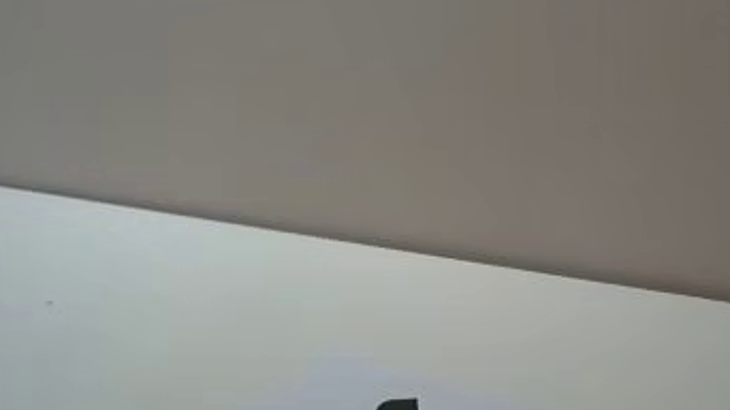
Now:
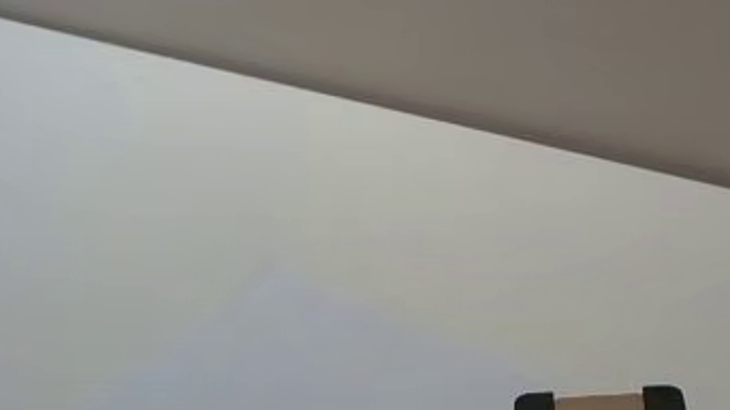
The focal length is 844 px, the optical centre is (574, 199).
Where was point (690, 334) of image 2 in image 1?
[621, 380]
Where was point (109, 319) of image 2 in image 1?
[218, 389]
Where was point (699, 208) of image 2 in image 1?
[626, 306]
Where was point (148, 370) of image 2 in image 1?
out of view
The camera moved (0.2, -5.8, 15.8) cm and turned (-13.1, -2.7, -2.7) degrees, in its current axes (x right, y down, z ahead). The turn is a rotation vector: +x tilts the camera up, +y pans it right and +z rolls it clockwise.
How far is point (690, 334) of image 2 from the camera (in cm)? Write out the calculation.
In image 1: (621, 380)
Lens distortion: small
Corrected for the turn = (621, 380) rotated by (13.1, 2.7, 2.7) degrees = (656, 188)
Parallax in y = 188 - 334 = -146 px
Pixels from centre = 188 - 199 = -11 px
Depth = (focal length · move down - pixels from centre · move ahead) / parallax = (844 · (-5.8) - (-11) · 15.8) / (-146) = (-4895.2 - (-173.8)) / (-146) = -4721.4 / (-146) = 32.3 cm
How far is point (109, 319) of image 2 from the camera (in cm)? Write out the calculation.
In image 1: (218, 389)
Lens distortion: small
Corrected for the turn = (218, 389) rotated by (13.1, 2.7, 2.7) degrees = (268, 176)
Parallax in x = 268 - 109 = 159 px
Pixels from centre = 268 - 574 = -306 px
Depth = (focal length · move right - pixels from centre · move ahead) / parallax = (844 · 0.2 - (-306) · 15.8) / 159 = (168.8 - (-4834.8)) / 159 = 5003.6 / 159 = 31.5 cm
